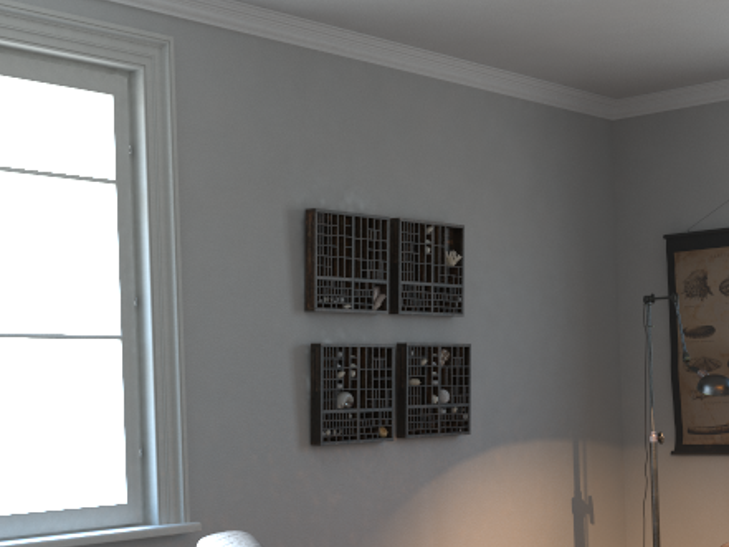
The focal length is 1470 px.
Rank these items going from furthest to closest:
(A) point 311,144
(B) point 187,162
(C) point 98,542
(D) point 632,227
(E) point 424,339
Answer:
1. (D) point 632,227
2. (E) point 424,339
3. (A) point 311,144
4. (B) point 187,162
5. (C) point 98,542

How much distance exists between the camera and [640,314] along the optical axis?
7729 millimetres

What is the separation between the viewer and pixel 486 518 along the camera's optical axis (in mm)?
6776

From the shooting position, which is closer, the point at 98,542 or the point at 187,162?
the point at 98,542

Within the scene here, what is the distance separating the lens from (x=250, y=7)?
18.9 ft

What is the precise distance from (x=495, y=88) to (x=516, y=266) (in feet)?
2.80

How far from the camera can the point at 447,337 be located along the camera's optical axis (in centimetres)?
665

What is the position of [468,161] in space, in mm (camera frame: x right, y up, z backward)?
(483, 517, -6890)

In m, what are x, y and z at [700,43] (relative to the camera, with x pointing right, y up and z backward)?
(1.49, 1.01, -6.65)

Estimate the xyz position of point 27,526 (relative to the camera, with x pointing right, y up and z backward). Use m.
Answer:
(-1.13, -0.85, -4.86)

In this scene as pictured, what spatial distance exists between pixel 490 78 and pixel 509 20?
89cm

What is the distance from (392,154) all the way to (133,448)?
1.93m

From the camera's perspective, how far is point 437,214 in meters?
6.67

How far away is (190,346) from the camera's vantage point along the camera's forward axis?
545 centimetres

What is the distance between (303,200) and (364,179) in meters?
0.41

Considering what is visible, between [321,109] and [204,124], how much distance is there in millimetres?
684

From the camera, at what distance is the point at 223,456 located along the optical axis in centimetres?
553

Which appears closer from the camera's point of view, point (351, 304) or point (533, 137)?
point (351, 304)

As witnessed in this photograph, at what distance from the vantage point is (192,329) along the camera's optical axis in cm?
547

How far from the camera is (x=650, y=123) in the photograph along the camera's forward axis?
305 inches

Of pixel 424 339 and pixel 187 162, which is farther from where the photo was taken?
pixel 424 339

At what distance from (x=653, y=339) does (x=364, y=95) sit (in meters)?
2.29

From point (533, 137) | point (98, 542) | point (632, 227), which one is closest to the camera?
point (98, 542)
